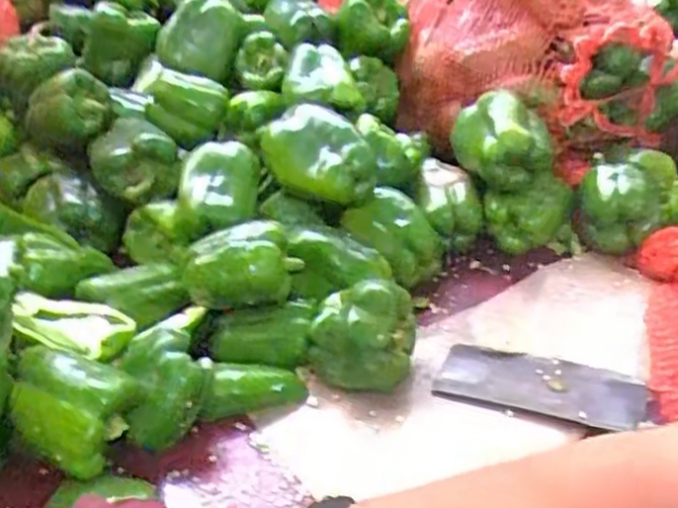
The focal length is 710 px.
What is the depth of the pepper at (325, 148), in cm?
72.7
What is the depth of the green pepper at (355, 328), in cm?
60.6
